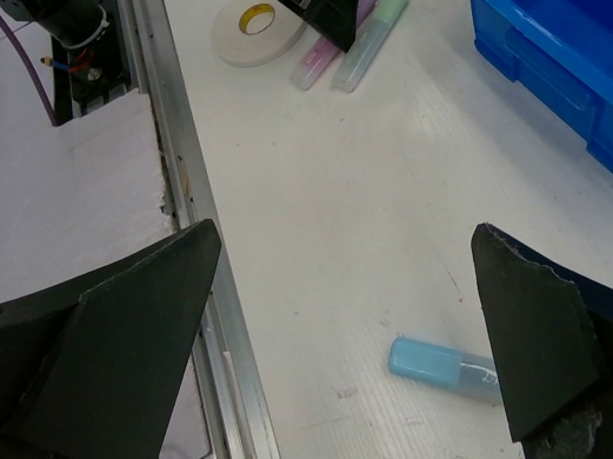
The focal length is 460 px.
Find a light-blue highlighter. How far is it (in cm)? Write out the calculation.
Position in the image: (440, 365)
Edges: (442, 387), (453, 350)
Span in pixels = √((453 - 442)² + (387 - 350)²) = 39 px
Physical span ≈ 2.3 cm
Distance = focal length × physical span / span in pixels = 460 × 2.3 / 39 = 27.1 cm
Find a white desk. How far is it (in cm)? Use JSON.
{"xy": [375, 165], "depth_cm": 37.8}
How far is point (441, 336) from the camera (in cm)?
30.8
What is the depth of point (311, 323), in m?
0.34
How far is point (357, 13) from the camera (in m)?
0.41
